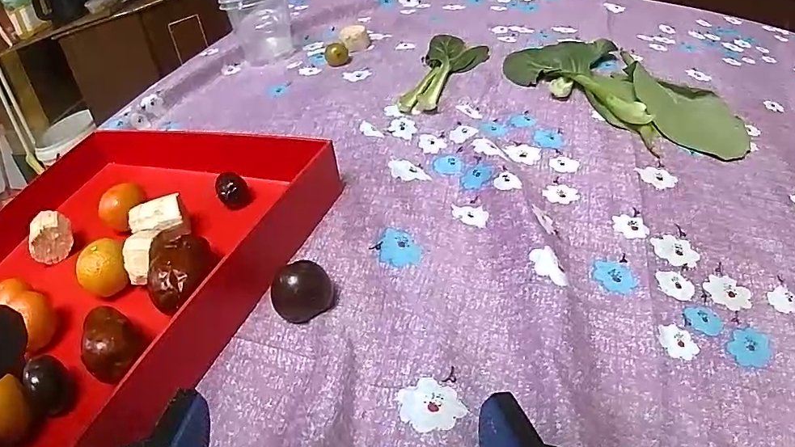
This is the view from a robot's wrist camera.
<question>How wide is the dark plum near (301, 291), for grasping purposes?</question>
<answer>About 2.8 centimeters.</answer>
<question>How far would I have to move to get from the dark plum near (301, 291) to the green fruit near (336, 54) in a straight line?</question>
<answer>About 30.9 centimeters.</answer>
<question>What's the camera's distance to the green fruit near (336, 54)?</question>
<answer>About 44.0 centimeters.</answer>
